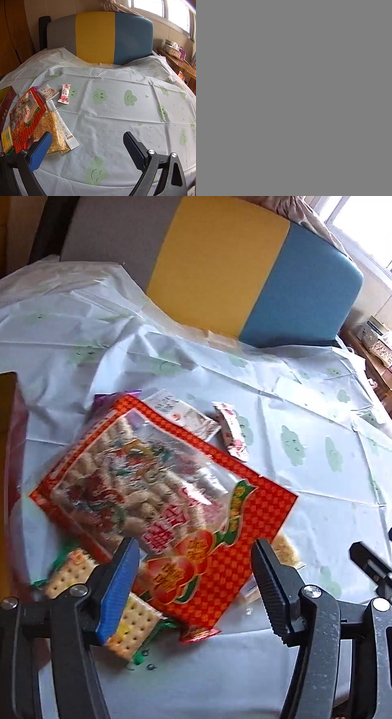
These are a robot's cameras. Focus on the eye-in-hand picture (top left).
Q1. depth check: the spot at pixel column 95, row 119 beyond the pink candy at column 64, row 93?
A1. nope

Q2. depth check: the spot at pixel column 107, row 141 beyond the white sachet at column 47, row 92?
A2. nope

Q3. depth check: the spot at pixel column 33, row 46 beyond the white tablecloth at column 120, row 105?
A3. yep

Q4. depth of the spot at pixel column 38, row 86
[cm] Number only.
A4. 29.4

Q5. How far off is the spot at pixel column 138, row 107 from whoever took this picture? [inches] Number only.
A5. 10.3

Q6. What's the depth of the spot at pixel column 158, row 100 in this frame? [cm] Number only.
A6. 28.2

